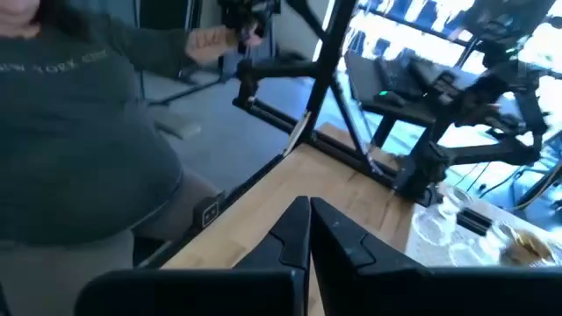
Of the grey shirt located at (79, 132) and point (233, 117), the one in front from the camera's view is the grey shirt located at (79, 132).
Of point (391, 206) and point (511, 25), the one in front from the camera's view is point (391, 206).
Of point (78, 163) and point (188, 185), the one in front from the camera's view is point (78, 163).
